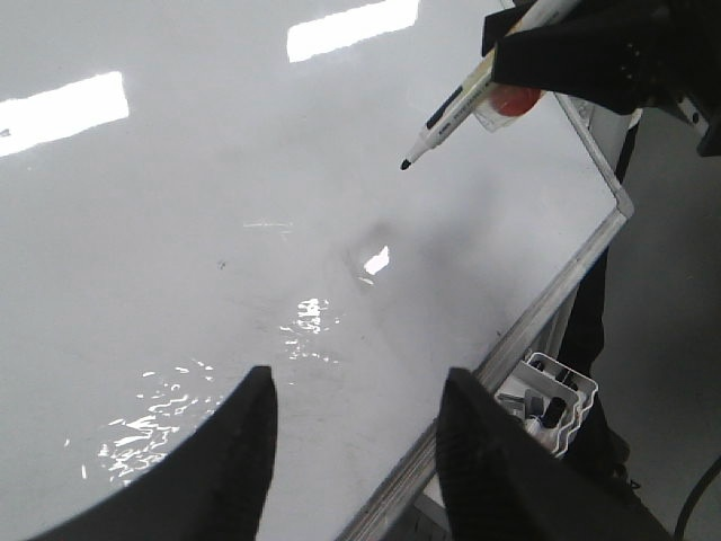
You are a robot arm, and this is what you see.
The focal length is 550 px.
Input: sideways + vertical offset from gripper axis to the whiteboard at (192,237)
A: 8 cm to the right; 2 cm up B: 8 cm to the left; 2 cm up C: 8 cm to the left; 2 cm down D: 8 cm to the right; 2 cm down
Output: C
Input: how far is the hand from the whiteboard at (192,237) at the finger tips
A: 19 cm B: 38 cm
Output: A
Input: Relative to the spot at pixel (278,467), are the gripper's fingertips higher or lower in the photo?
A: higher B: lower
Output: A
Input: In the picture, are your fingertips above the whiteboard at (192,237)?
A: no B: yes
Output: A
